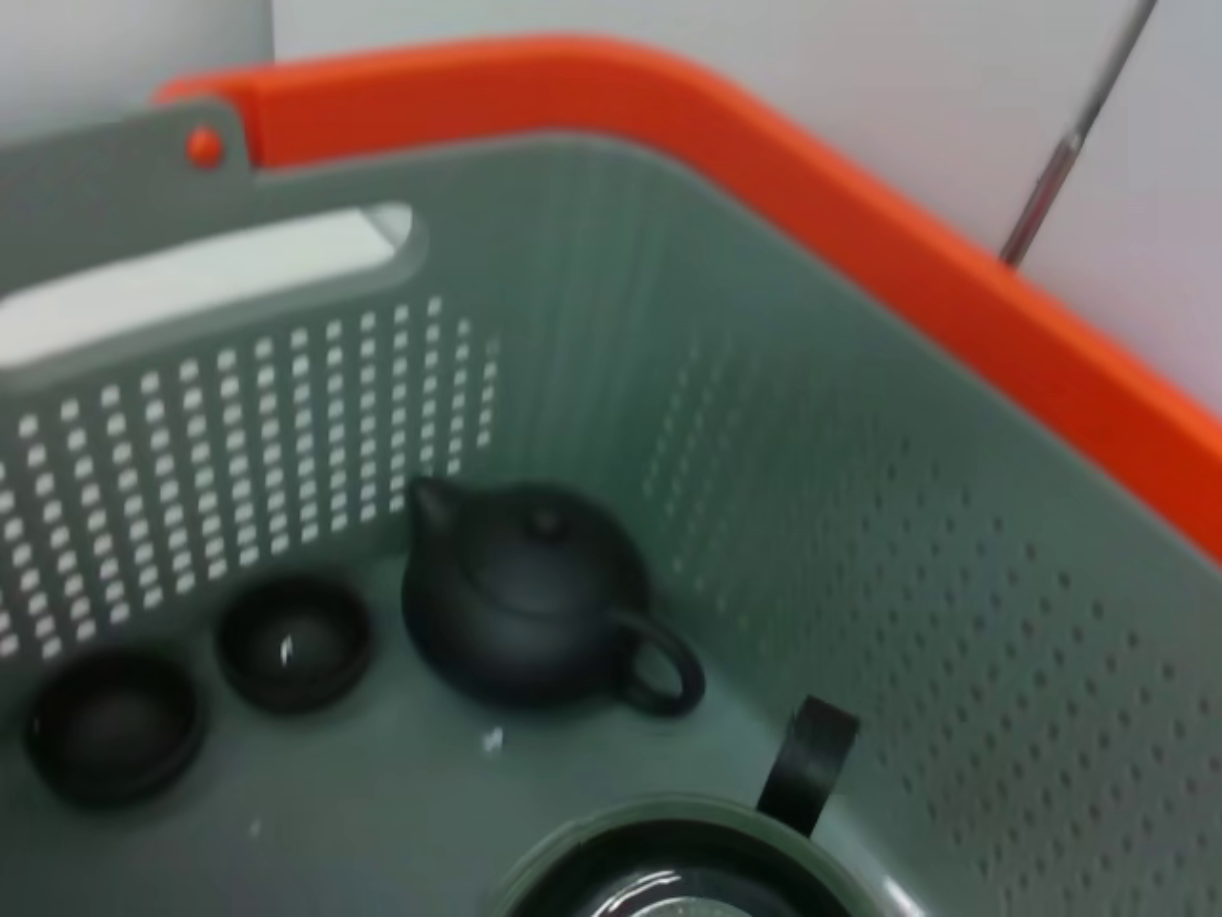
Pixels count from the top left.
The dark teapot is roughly 8 cm across.
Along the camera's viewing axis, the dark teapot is 36 cm out.
